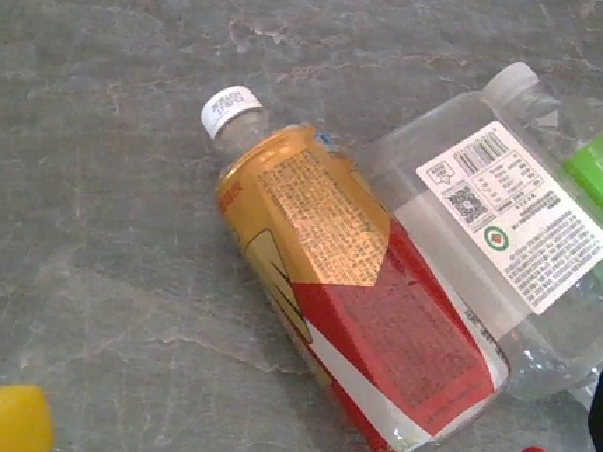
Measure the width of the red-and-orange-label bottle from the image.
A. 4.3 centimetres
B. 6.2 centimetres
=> B
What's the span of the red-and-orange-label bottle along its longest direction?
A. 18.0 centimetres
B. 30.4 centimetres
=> A
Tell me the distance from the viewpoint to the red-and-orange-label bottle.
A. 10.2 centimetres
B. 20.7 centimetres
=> B
